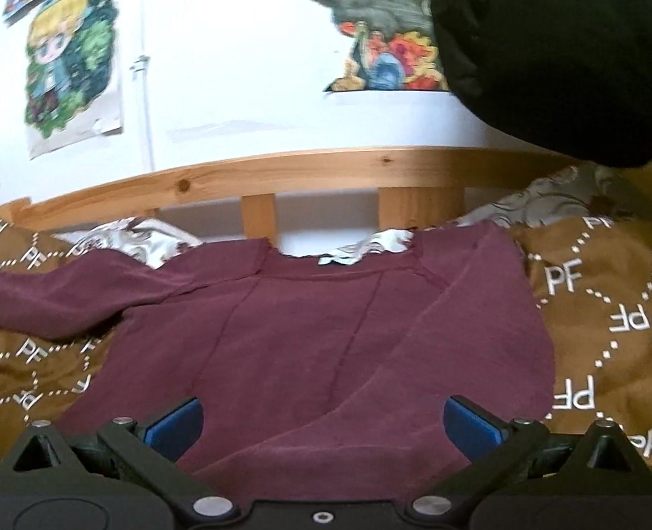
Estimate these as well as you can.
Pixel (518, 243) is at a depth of 30.9 cm.
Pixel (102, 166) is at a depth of 56.8 cm.
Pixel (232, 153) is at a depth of 55.1 cm.
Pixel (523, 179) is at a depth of 46.1 cm.
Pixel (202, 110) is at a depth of 53.5 cm.
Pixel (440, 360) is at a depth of 25.6 cm.
